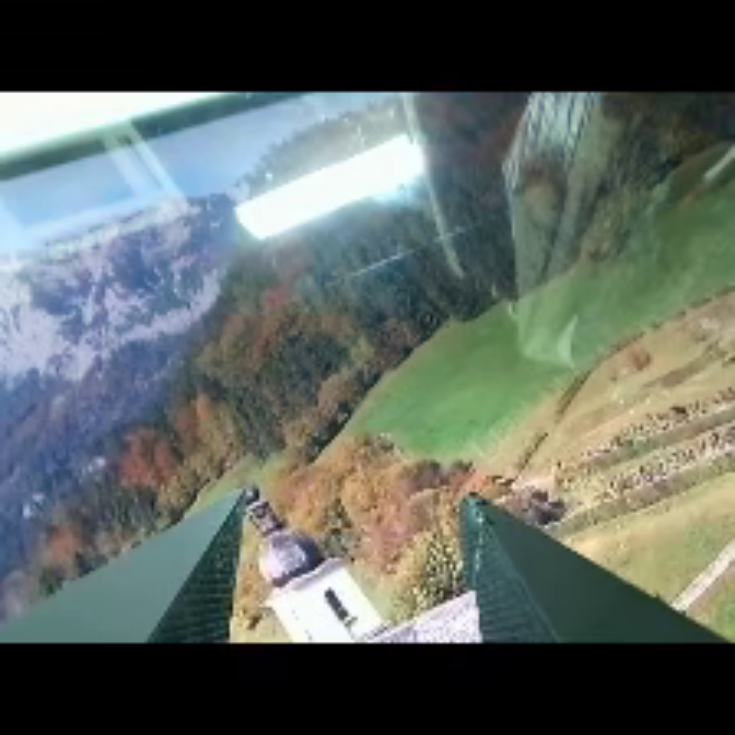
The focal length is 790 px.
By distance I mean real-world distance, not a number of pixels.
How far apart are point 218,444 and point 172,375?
0.251 feet

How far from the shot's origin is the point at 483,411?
602 mm

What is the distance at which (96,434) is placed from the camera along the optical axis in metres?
0.573

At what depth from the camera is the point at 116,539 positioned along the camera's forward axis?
0.520 m

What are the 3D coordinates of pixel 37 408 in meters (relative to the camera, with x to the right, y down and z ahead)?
(-0.227, 0.021, 0.587)

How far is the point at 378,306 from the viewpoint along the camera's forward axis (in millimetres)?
669

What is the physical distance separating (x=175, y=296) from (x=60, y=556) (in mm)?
244

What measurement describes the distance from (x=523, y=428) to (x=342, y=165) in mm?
355

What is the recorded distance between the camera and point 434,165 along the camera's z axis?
2.660 ft

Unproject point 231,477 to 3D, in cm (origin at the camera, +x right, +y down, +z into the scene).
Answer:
(-7.8, 6.8, 55.3)

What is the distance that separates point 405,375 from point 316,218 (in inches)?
8.10

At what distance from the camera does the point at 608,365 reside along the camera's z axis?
2.106 ft

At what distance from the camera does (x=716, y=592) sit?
515mm

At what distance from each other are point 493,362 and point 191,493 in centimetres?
26.2

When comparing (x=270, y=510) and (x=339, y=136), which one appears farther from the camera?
(x=339, y=136)

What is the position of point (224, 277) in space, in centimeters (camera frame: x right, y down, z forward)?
(-10.2, -9.0, 68.5)

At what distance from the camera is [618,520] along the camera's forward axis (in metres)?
0.545

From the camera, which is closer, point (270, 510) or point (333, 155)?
point (270, 510)

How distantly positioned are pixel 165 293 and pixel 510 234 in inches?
12.76

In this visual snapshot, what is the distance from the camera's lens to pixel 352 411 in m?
0.595
